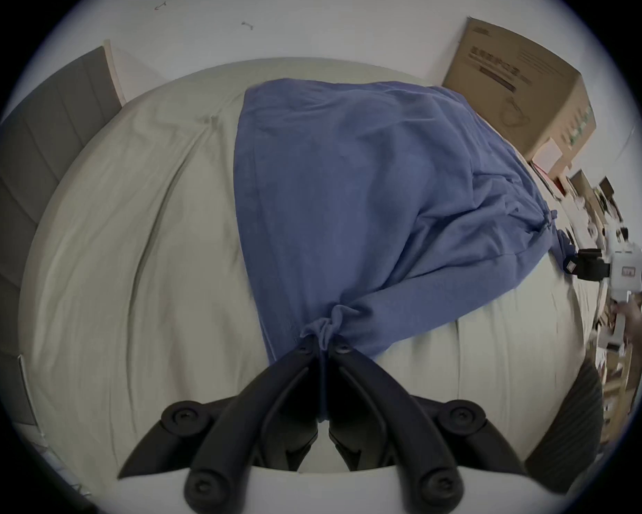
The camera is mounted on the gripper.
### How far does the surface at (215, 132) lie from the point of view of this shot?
Approximately 0.186 m

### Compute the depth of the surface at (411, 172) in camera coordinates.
Approximately 0.190 m

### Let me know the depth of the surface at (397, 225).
Approximately 0.171 m

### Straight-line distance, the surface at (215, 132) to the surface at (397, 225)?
Approximately 0.233 m

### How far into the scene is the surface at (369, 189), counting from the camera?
Approximately 0.187 m

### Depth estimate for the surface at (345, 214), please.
Approximately 0.176 m

